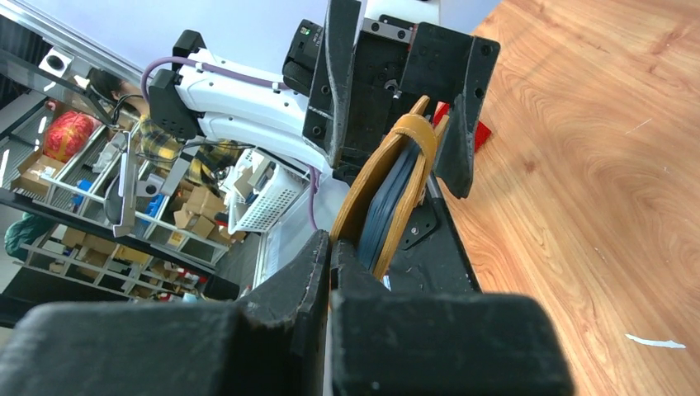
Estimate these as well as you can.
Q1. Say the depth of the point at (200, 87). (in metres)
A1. 0.407 metres

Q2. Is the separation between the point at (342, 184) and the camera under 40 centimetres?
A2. no

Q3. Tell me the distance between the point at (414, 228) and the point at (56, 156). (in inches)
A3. 193.5 inches

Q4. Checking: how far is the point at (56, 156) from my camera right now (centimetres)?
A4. 400.7 centimetres

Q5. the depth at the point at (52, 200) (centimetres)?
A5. 380.3 centimetres

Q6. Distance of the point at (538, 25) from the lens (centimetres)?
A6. 50.4 centimetres

